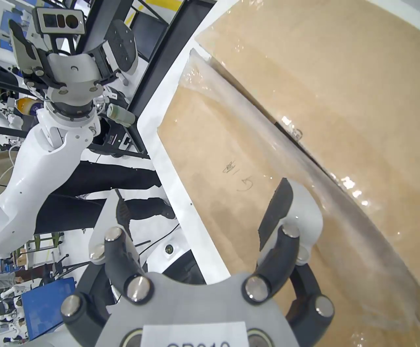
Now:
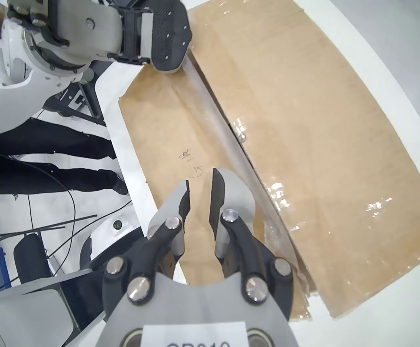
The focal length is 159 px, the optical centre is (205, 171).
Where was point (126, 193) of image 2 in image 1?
[173, 217]
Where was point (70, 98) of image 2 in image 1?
[119, 141]
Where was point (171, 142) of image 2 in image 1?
[212, 158]
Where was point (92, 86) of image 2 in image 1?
[135, 127]
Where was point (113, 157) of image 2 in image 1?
[159, 185]
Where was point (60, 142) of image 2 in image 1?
[114, 179]
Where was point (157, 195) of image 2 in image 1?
[206, 216]
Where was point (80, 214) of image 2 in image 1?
[136, 240]
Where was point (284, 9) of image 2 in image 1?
out of view
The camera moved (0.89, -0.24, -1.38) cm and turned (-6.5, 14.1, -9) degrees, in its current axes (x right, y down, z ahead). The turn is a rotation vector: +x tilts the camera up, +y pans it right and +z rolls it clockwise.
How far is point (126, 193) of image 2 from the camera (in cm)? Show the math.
In image 1: (173, 217)
Lens distortion: small
Without the rotation = (173, 217) rotated by (6.5, -14.1, 9) degrees = (125, 192)
Parallax in x = 125 − 126 = -1 px, too small to triangulate
Estimated depth ≈ 104.4 cm
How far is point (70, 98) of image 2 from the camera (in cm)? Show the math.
In image 1: (119, 141)
Lens distortion: too large to triangulate
Estimated depth ≈ 108.1 cm
